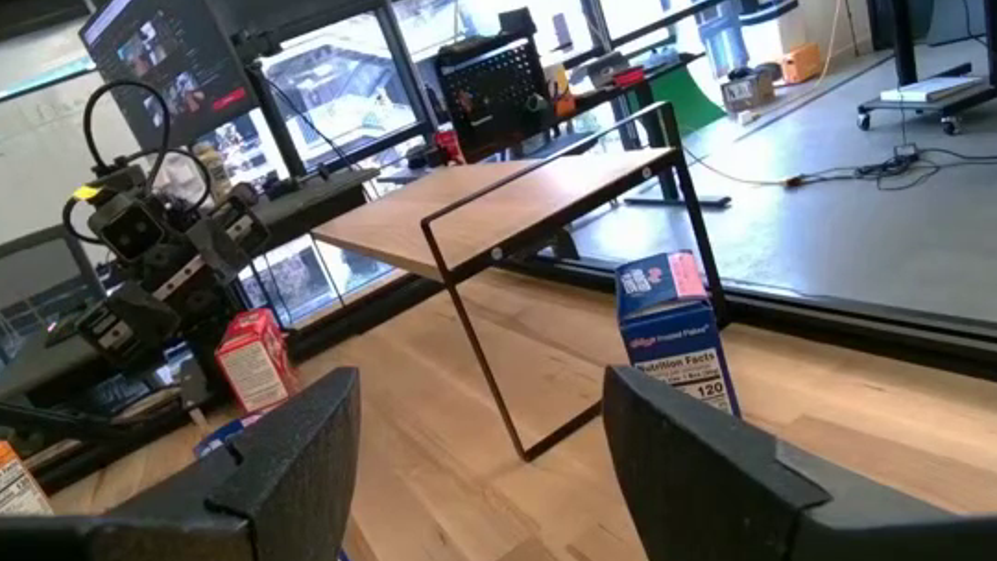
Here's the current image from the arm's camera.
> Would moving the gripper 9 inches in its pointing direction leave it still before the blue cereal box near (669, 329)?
no
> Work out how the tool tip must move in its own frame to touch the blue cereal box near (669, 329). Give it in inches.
It's 4 inches right, 2 inches down and 6 inches forward in the gripper's frame.
